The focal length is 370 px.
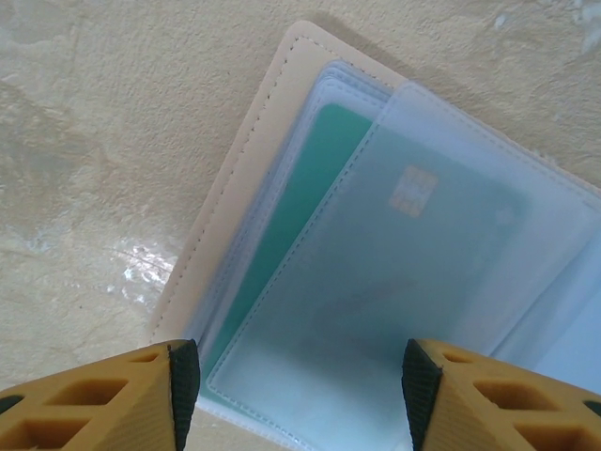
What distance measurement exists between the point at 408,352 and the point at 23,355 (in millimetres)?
122

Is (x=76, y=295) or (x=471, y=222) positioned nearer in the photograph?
(x=471, y=222)

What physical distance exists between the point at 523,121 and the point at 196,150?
0.085 m

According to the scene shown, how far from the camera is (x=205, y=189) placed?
0.104 metres

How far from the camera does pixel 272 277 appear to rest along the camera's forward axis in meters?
0.099

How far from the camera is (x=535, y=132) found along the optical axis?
9.2 cm

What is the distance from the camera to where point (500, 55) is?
0.292 ft

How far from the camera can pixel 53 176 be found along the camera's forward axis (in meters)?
0.108

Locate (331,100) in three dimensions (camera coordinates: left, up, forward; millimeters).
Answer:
(-8, 30, 91)

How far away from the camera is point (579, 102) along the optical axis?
8.9 centimetres

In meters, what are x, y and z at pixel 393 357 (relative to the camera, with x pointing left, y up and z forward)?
(-0.026, -0.036, 0.099)

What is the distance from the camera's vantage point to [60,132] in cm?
10.5

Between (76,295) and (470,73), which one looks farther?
(76,295)

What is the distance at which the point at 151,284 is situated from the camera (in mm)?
111

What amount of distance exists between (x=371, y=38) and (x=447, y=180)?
0.040 metres

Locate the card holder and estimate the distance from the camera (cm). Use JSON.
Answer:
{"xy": [237, 188], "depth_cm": 10.2}

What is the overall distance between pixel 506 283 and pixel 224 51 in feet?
0.306
